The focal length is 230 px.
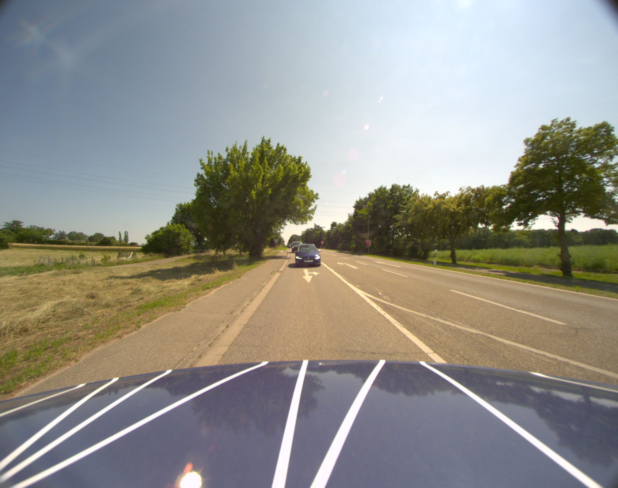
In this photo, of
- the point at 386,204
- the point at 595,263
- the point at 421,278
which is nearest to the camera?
the point at 421,278

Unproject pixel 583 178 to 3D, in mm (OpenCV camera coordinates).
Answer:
(16172, -3884, 13672)

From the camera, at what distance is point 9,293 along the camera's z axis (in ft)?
41.2

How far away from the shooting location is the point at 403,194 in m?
32.4

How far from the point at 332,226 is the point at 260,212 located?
59.7 meters

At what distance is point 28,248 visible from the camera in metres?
71.9

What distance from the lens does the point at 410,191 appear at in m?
32.9

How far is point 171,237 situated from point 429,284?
139 ft

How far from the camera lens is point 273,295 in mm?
7525

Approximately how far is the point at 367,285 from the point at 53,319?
9.04 meters

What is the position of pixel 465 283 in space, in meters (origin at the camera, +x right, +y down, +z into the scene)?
(5.96, 1.51, 8.76)

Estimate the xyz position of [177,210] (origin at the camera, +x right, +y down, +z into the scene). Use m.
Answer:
(-29.60, -7.58, 50.76)

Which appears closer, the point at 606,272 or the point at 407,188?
the point at 606,272

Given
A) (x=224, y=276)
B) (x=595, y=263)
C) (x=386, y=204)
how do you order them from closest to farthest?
1. (x=224, y=276)
2. (x=595, y=263)
3. (x=386, y=204)

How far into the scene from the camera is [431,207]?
2054 centimetres

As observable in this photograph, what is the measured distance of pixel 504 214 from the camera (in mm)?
12855

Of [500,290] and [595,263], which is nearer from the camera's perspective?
[500,290]

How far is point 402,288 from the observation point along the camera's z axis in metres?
8.34

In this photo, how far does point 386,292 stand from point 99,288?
52.2ft

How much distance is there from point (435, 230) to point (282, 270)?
16616 mm

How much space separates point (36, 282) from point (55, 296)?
11.1 metres

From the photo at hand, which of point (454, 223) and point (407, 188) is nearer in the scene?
point (454, 223)

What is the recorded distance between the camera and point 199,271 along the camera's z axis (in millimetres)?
23156
